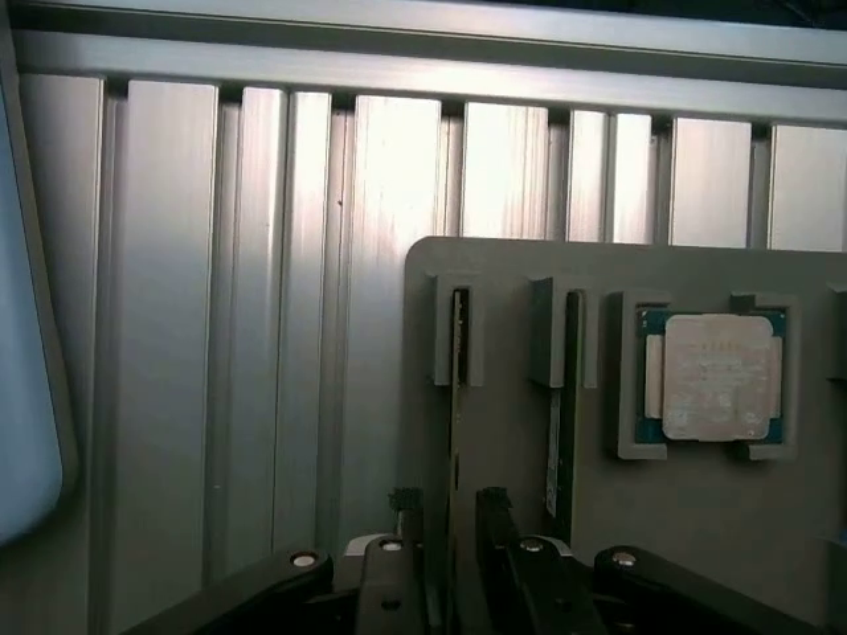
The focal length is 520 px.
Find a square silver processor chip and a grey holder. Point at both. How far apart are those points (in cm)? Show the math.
Square silver processor chip: at (715, 377), depth ~ 17.7 cm
Grey holder: at (516, 278), depth ~ 18.7 cm
Gap in the image plane ~ 7.5 cm
Depth gap = 18.7 - 17.7 = 1.0 cm
Distance = sqrt(gap in the image plane**2 + depth gap**2) = sqrt(7.5**2 + 1.0**2) = 7.6 cm
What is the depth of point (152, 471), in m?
0.183
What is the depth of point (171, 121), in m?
0.184
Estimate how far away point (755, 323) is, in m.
0.178
